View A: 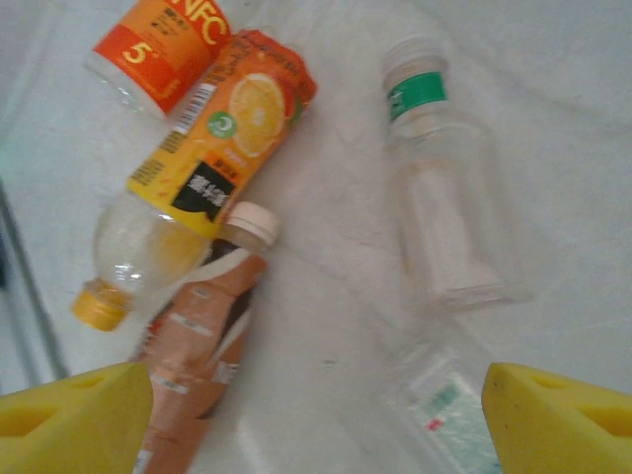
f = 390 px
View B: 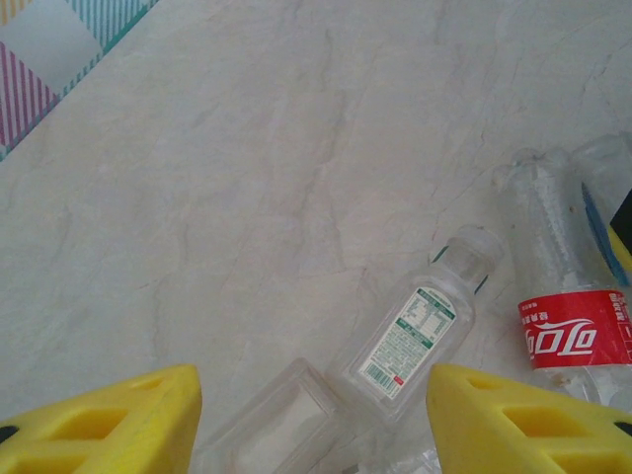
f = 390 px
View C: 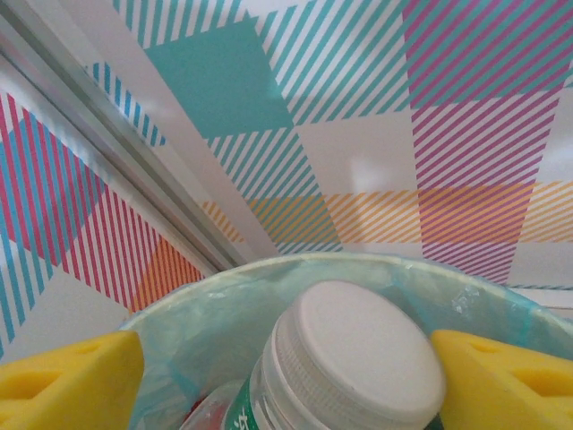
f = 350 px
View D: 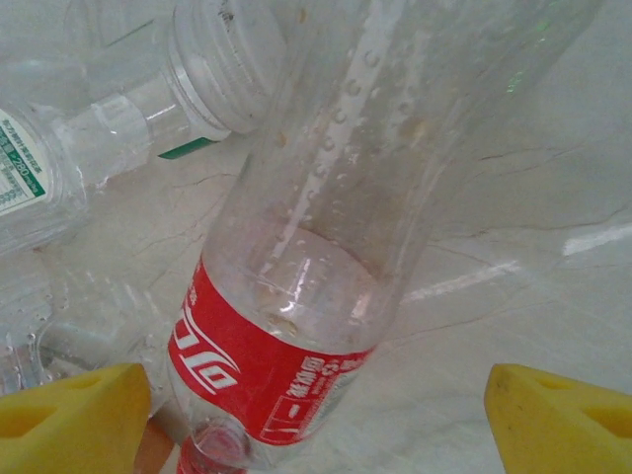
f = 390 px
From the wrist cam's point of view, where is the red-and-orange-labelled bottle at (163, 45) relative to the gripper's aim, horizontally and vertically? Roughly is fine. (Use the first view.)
95 mm to the left; 75 mm up

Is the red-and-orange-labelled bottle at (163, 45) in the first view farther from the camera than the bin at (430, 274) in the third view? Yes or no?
yes

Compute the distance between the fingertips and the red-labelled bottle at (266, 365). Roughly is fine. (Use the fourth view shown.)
approx. 18 mm

